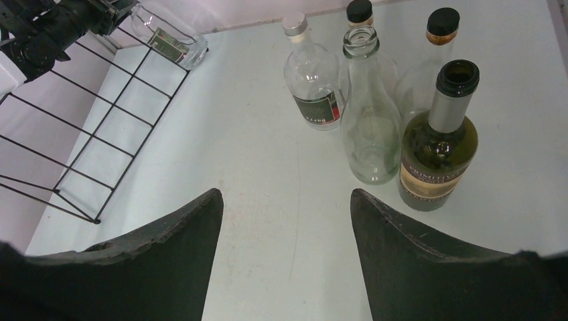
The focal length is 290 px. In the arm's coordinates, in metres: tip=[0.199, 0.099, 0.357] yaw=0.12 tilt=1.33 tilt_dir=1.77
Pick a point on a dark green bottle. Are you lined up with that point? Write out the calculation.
Dark green bottle: pixel (441, 133)
Where the gripper would land if lowered vertically: (359, 261)
Offset right in the image ≈ 0.110 m
Offset up in the image ≈ 0.093 m
Image right, in the arm's axes = (cos(yaw), sin(yaw)) = (cos(0.12), sin(0.12)) = (0.993, 0.120)
Image up, in the arm's axes = (-sin(yaw), cos(yaw)) = (-0.120, 0.993)
Move = offset right * image right + offset up * image up = 0.110 * (0.993, 0.120) + 0.093 * (-0.120, 0.993) = (0.098, 0.106) m
New position = tip + move = (0.199, 0.099) + (0.098, 0.106) = (0.297, 0.205) m
Length of the move = sqrt(0.098^2 + 0.106^2) = 0.144 m
Lined up (within 0.02 m)? 0.144 >= 0.02, so no
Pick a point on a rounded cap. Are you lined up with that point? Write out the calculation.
Rounded cap: pixel (458, 76)
Where the gripper would land if lowered vertically: (359, 261)
Offset right in the image ≈ 0.115 m
Offset up in the image ≈ 0.102 m
Image right, in the arm's axes = (cos(yaw), sin(yaw)) = (cos(0.12), sin(0.12)) = (0.993, 0.120)
Image up, in the arm's axes = (-sin(yaw), cos(yaw)) = (-0.120, 0.993)
Move = offset right * image right + offset up * image up = 0.115 * (0.993, 0.120) + 0.102 * (-0.120, 0.993) = (0.102, 0.115) m
New position = tip + move = (0.199, 0.099) + (0.102, 0.115) = (0.301, 0.214) m
Length of the move = sqrt(0.102^2 + 0.115^2) = 0.154 m
Lined up (within 0.02 m)? 0.154 >= 0.02, so no
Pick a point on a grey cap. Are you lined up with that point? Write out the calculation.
Grey cap: pixel (295, 23)
Where the gripper would land if lowered vertically: (359, 261)
Offset right in the image ≈ -0.028 m
Offset up in the image ≈ 0.277 m
Image right, in the arm's axes = (cos(yaw), sin(yaw)) = (cos(0.12), sin(0.12)) = (0.993, 0.120)
Image up, in the arm's axes = (-sin(yaw), cos(yaw)) = (-0.120, 0.993)
Move = offset right * image right + offset up * image up = -0.028 * (0.993, 0.120) + 0.277 * (-0.120, 0.993) = (-0.061, 0.272) m
New position = tip + move = (0.199, 0.099) + (-0.061, 0.272) = (0.138, 0.371) m
Length of the move = sqrt((-0.061)^2 + 0.272^2) = 0.279 m
Lined up (within 0.02 m)? 0.279 >= 0.02, so no
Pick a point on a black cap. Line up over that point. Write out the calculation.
Black cap: pixel (444, 17)
Where the gripper would land if lowered vertically: (359, 261)
Offset right in the image ≈ 0.131 m
Offset up in the image ≈ 0.200 m
Image right, in the arm's axes = (cos(yaw), sin(yaw)) = (cos(0.12), sin(0.12)) = (0.993, 0.120)
Image up, in the arm's axes = (-sin(yaw), cos(yaw)) = (-0.120, 0.993)
Move = offset right * image right + offset up * image up = 0.131 * (0.993, 0.120) + 0.200 * (-0.120, 0.993) = (0.106, 0.214) m
New position = tip + move = (0.199, 0.099) + (0.106, 0.214) = (0.305, 0.313) m
Length of the move = sqrt(0.106^2 + 0.214^2) = 0.239 m
Lined up before moving (within 0.02 m)? 0.239 >= 0.02, so no
